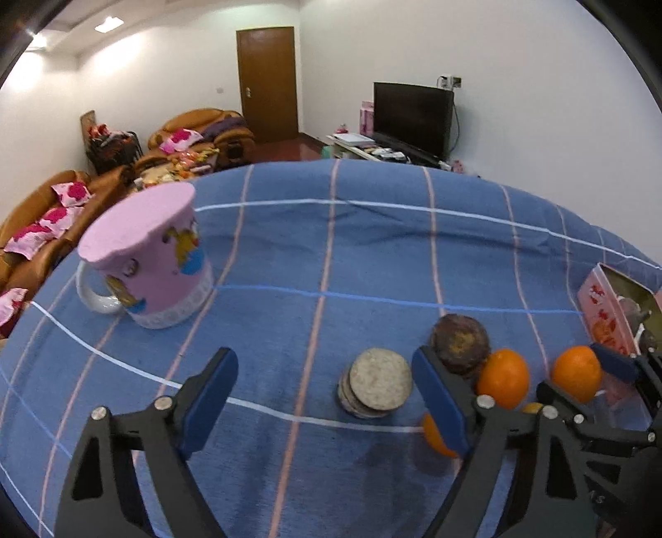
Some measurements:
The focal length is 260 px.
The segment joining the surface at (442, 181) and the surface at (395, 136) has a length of 1.67 meters.
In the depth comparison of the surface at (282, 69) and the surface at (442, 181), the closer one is the surface at (442, 181).
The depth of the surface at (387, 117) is 1.52 meters.
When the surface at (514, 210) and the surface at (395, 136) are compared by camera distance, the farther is the surface at (395, 136).
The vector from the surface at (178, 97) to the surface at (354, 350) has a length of 4.25 meters.
